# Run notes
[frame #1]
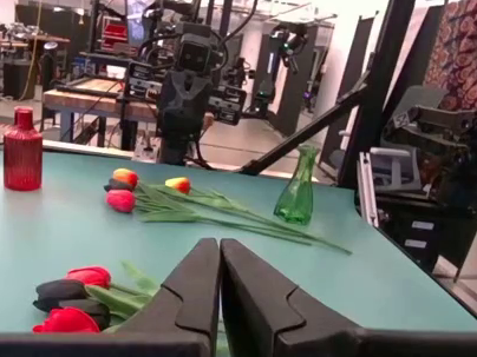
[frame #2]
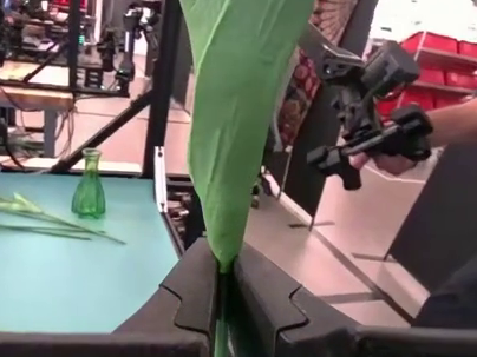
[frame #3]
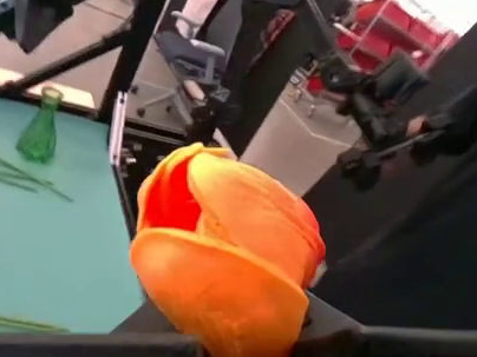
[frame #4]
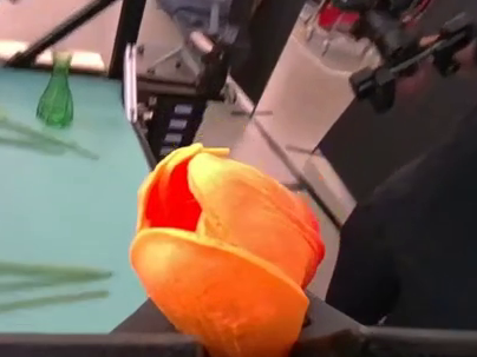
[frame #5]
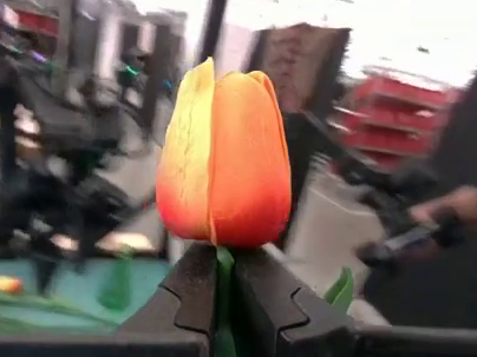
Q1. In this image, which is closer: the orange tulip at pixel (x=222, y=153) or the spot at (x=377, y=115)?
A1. The orange tulip at pixel (x=222, y=153)

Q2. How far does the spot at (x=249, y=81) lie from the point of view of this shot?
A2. 10.2cm

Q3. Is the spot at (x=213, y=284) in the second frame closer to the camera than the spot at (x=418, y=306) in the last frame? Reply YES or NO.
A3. YES

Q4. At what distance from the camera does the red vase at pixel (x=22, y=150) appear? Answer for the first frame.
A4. 54.7cm

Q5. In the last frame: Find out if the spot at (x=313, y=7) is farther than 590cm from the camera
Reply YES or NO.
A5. NO

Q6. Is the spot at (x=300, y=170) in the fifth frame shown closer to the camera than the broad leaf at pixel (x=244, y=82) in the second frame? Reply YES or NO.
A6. NO

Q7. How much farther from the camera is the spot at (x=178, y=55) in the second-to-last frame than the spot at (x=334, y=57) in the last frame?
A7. 55.6cm

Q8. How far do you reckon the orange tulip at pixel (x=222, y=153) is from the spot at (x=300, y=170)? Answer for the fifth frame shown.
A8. 277.7cm

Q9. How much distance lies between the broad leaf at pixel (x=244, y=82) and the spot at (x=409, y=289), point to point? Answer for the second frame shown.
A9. 260.9cm

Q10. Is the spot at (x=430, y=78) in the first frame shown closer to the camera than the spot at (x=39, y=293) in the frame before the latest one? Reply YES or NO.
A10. NO

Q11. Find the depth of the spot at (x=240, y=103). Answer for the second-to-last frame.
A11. 304.8cm

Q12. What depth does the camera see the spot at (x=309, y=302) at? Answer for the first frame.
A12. 7.0cm

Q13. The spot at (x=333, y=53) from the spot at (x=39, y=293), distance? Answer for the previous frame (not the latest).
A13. 503.9cm

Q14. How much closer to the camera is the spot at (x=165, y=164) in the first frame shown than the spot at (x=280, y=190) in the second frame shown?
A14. 256.4cm

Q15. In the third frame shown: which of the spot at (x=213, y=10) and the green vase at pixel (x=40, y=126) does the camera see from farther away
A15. The spot at (x=213, y=10)

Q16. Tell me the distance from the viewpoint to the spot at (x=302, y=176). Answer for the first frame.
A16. 65.3cm

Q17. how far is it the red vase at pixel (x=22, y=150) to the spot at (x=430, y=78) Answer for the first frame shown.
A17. 310.7cm

